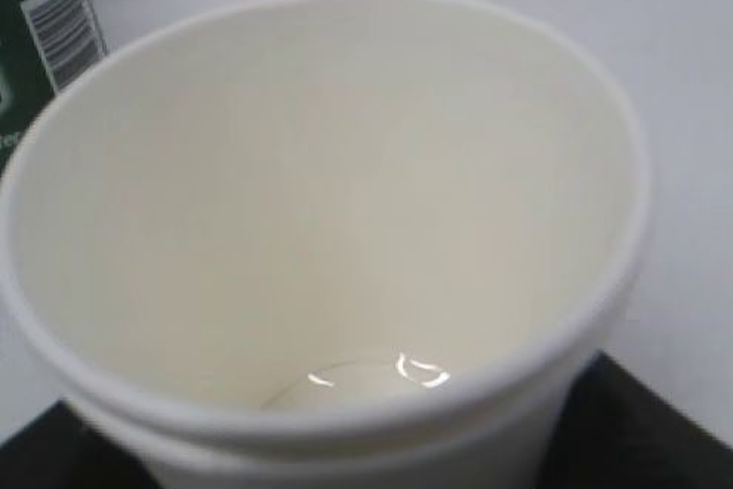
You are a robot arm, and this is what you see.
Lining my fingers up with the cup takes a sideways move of 0.006 m left.
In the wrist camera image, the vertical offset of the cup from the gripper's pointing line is 0.017 m up.
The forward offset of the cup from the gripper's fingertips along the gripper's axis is 0.016 m.
